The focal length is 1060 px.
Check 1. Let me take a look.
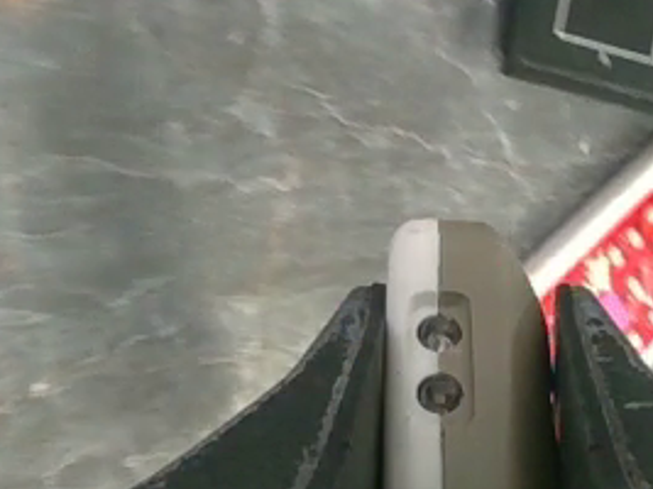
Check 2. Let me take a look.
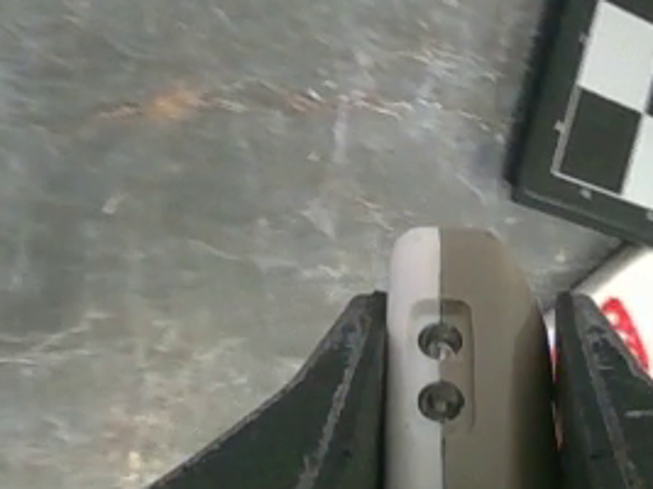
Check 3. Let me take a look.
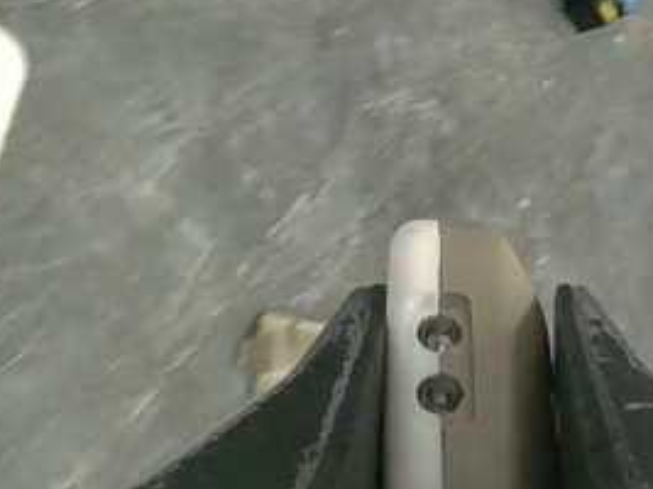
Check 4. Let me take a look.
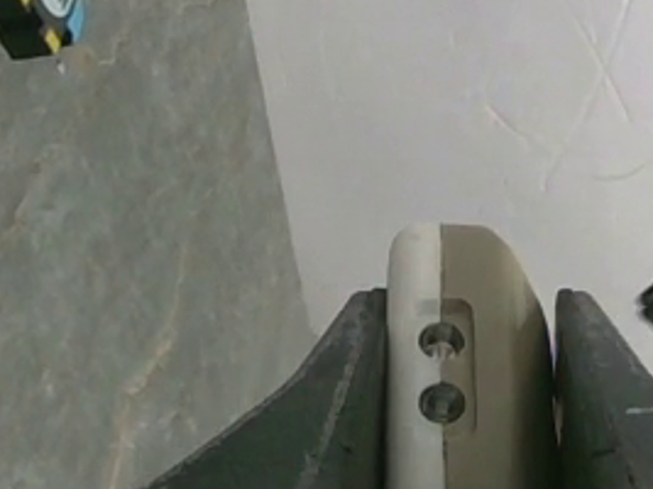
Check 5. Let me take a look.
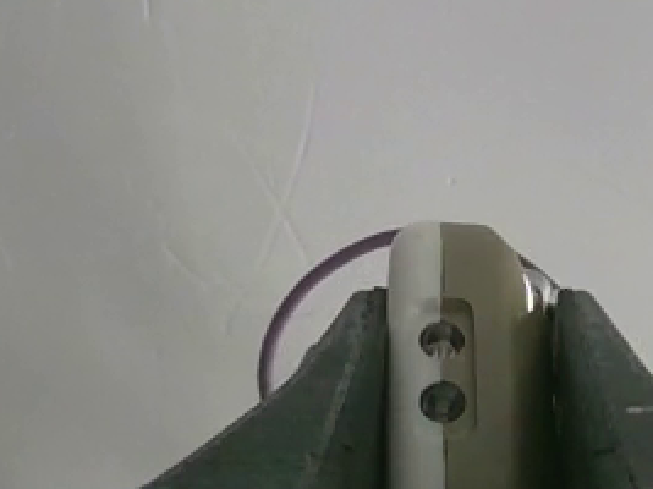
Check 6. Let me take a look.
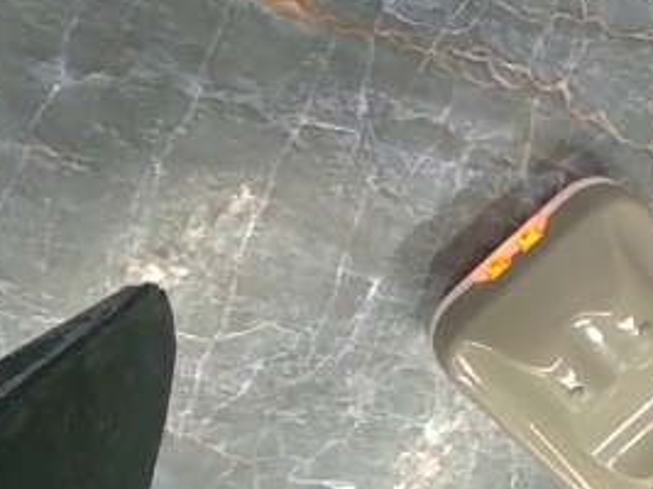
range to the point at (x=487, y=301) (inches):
7.5
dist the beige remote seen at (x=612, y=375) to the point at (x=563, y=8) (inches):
2.7
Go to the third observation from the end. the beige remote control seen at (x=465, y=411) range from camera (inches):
4.7
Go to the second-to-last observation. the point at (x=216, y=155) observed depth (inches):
31.0
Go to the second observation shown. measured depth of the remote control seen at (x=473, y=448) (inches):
4.7
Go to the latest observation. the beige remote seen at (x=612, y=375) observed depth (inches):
7.6
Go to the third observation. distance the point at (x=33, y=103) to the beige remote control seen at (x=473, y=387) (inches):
7.1
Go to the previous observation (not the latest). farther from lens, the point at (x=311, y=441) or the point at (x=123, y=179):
point at (x=123, y=179)
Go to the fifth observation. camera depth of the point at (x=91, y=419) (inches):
32.1
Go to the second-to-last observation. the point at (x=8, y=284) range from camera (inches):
31.2
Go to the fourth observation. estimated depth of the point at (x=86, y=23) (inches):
19.7
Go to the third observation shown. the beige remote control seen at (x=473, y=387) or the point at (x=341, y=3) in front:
beige remote control seen at (x=473, y=387)
